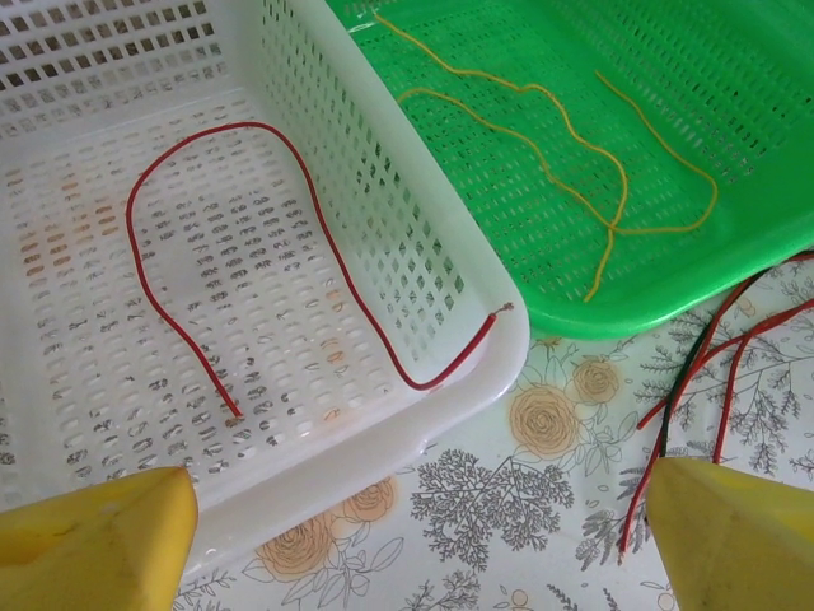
gripper-frame offset to the green basket seen at (719,70) in cm?

The move is 20.3cm right, 7.0cm up and 29.6cm forward.

Can you see if the white basket seen at (108,82) is left of the fingertips?

yes

In the gripper's frame of reference, is the white basket seen at (108,82) up or down from the jaws' axis, and how much in cm?

6.3cm up.

From the fingertips, how far forward (along the gripper axis) is the white basket seen at (108,82) in cm?

The white basket seen at (108,82) is 30.2cm ahead.

